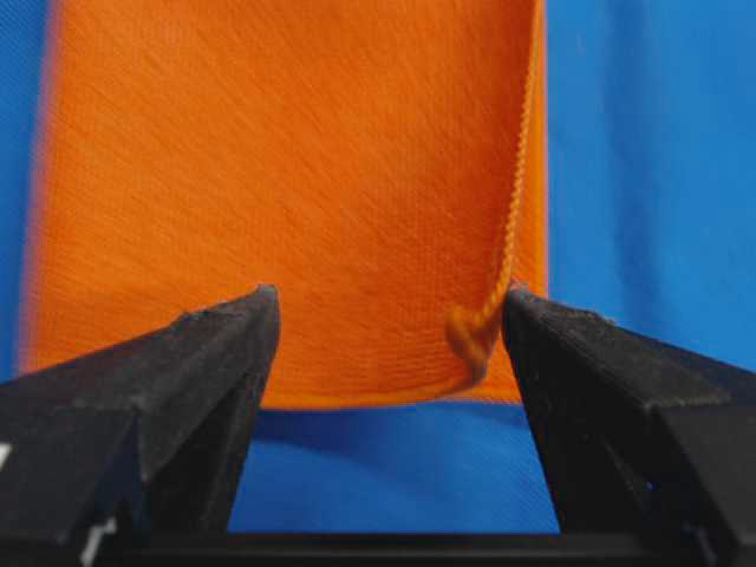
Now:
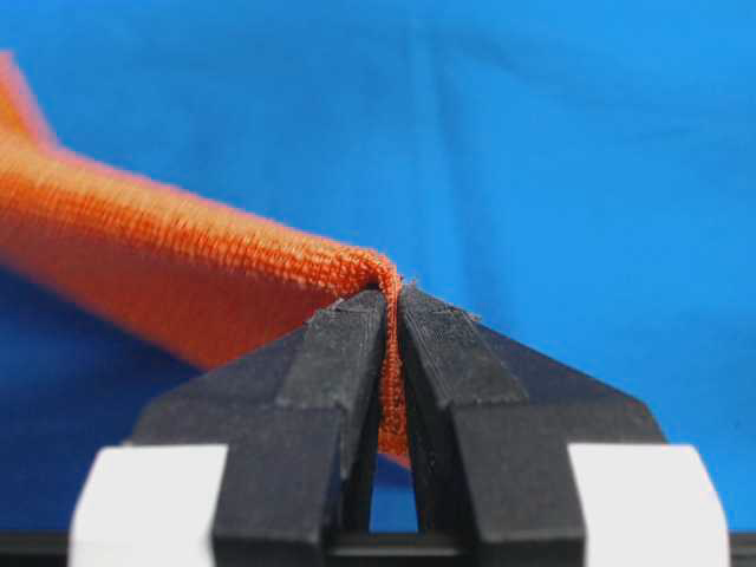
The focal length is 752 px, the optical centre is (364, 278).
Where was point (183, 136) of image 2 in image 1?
out of view
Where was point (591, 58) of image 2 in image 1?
out of view
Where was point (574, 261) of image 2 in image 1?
out of view
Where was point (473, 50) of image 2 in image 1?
out of view
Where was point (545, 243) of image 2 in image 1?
out of view
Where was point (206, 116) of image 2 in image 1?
out of view
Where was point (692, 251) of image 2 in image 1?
out of view
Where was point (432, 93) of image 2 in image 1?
out of view
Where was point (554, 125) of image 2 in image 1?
out of view
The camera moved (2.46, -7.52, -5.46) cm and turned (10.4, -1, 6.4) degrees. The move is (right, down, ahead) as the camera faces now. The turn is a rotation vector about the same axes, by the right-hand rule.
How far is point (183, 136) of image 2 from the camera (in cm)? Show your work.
In image 1: out of view, so can't triangulate
Depth ~ 34.0 cm
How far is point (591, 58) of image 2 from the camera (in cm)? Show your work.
In image 1: out of view, so can't triangulate
Depth ~ 35.7 cm
